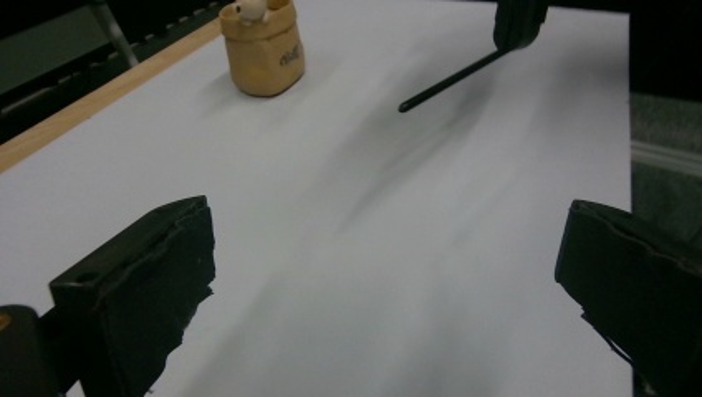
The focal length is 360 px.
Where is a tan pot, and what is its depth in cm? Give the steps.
Location: (264, 45)
Endpoints: (228, 55), (299, 40)
Span in the image = √((299 − 228)² + (55 − 40)²) = 73 px
Real span ≈ 7.4 cm
Distance from the camera = focal length × real span ÷ span in the image = 360 × 7.4 ÷ 73 = 36.5 cm
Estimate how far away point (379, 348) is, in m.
0.195
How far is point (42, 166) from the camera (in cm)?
33.7
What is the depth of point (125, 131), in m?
0.364
